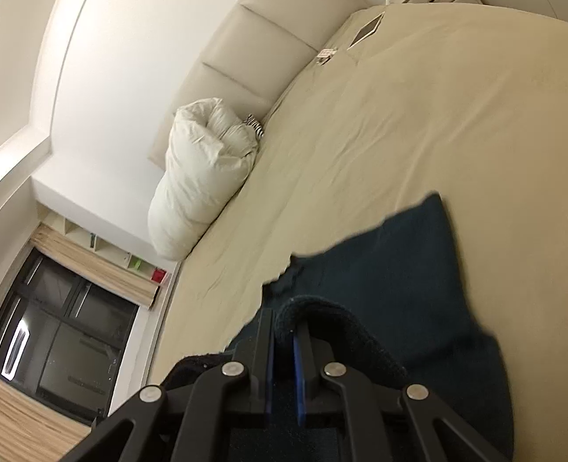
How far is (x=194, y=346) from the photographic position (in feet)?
2.316

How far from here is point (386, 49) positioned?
1.749ft

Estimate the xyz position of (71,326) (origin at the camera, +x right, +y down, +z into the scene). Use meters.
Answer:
(-2.390, 1.022, 2.200)

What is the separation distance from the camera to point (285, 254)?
0.490 meters

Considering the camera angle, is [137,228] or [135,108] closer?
[135,108]

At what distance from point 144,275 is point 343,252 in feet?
9.894

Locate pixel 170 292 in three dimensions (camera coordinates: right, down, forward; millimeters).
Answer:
(-945, 501, 2082)

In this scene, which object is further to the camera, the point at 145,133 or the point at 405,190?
the point at 145,133

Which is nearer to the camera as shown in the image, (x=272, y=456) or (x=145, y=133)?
(x=272, y=456)

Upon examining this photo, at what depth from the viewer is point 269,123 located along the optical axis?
1414 millimetres

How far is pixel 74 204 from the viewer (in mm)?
2028

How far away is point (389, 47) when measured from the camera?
0.534m

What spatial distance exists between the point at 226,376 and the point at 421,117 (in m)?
0.387

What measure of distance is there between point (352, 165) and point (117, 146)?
7.548ft

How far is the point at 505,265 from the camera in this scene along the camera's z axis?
0.498 ft

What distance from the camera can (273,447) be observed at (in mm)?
157

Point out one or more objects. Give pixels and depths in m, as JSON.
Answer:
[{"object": "headboard", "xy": [263, 38], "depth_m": 1.291}]

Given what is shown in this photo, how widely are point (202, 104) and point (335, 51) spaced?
744 millimetres
